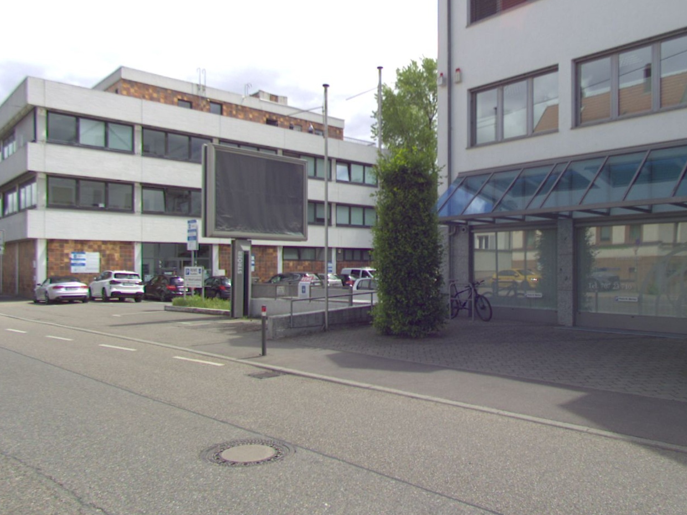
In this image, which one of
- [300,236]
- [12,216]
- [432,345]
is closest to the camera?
[432,345]

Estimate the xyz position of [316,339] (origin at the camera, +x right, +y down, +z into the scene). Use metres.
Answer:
(-0.53, 1.67, 11.64)

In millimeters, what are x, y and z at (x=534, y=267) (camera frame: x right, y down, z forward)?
(4753, 251, 13294)

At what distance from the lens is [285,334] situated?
12.1 meters

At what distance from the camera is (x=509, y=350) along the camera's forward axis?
9570 mm

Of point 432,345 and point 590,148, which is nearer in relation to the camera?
point 432,345

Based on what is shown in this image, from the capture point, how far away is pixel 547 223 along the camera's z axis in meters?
12.9

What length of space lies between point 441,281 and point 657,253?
456cm

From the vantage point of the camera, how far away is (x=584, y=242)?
40.4 ft

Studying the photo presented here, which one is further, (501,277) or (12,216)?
(12,216)

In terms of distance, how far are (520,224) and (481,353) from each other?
5.11m

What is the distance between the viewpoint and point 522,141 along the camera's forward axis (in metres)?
13.3

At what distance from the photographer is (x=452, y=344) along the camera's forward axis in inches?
410

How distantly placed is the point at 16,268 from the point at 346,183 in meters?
24.2

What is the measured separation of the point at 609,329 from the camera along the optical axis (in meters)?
11.5

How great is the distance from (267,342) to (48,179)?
27117mm

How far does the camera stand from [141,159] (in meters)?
36.6

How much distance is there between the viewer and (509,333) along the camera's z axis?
11510 millimetres

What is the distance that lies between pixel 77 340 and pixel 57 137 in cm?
2937

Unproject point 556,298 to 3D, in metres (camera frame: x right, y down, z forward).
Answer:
(5.13, 0.95, 12.87)

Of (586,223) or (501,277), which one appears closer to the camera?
(586,223)

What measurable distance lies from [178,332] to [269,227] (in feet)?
17.8

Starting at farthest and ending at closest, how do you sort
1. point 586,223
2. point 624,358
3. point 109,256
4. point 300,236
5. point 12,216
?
1. point 12,216
2. point 109,256
3. point 300,236
4. point 586,223
5. point 624,358
